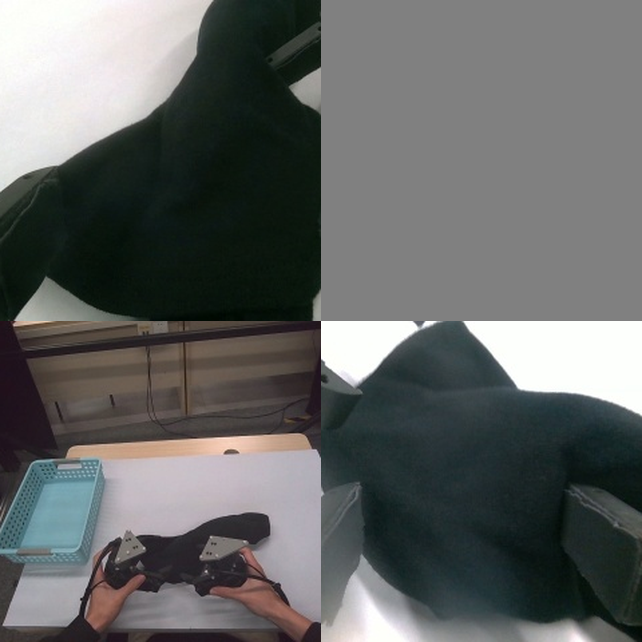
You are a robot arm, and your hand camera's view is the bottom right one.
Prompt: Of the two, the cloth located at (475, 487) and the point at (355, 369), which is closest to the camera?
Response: The cloth located at (475, 487).

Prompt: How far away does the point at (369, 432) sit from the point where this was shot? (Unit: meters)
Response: About 0.115 meters.

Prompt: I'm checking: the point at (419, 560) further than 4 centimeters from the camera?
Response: Yep.

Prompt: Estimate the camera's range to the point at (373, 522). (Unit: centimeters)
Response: About 10.3 centimeters.

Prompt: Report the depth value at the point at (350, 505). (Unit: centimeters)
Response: About 8.0 centimeters.

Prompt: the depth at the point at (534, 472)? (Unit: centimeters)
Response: About 9.3 centimeters.

